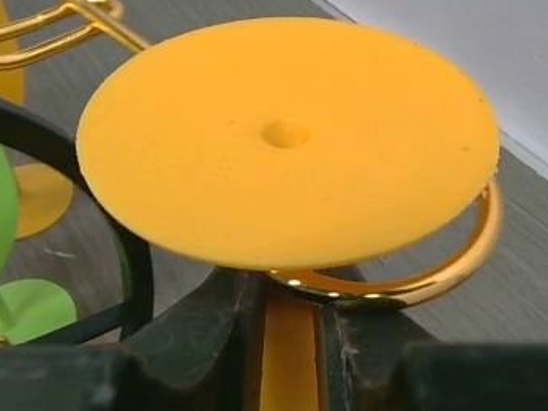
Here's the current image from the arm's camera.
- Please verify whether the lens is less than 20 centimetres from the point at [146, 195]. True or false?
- True.
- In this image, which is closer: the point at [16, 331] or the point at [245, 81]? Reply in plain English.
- The point at [245, 81] is closest.
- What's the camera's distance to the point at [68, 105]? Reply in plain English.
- Its depth is about 54.0 centimetres.
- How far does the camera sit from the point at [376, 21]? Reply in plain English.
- I'd say 59.7 centimetres.
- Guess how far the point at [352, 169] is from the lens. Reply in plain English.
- 10.3 centimetres, roughly.
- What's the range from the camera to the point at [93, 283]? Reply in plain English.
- Somewhere near 41.6 centimetres.
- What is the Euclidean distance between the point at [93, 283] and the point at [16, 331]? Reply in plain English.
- 5.4 centimetres or so.
